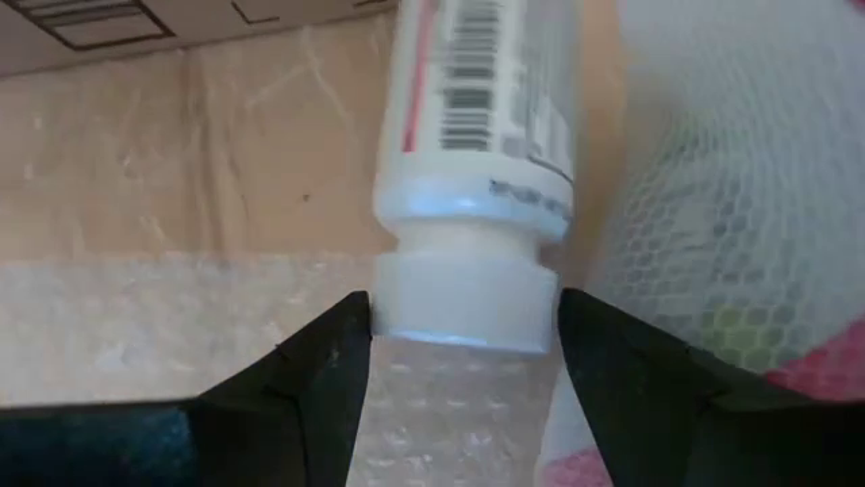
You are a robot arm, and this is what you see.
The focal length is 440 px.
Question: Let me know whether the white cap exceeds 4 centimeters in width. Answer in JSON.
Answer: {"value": false}

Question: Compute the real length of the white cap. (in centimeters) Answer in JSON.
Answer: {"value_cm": 4.1}

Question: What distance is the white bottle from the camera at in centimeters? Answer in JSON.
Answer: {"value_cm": 9.1}

